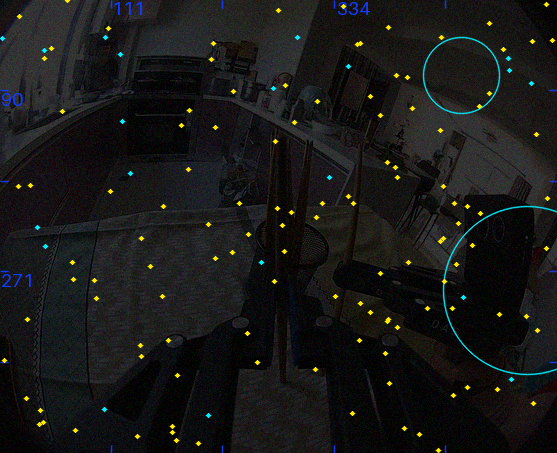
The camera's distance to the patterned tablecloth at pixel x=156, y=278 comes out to 10.0 in.
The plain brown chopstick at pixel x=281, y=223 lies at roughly 4.5 in from the camera.
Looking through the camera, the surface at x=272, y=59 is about 72.2 in away.
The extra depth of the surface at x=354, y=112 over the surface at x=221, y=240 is 119.0 in.
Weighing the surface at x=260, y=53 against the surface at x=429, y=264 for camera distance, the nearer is the surface at x=429, y=264.
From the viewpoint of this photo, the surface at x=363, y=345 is 2.8 in away.
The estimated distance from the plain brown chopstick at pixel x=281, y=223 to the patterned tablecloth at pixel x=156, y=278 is 9.1 in.
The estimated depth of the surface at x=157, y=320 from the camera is 8.2 in.
